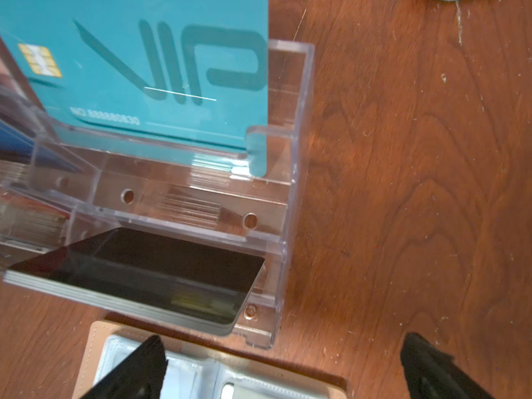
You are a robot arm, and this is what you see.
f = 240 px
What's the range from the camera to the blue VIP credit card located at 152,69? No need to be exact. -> 7 centimeters
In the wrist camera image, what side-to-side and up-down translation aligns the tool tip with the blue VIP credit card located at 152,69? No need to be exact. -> left by 4 centimeters, up by 9 centimeters
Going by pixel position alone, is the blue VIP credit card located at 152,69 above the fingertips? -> yes
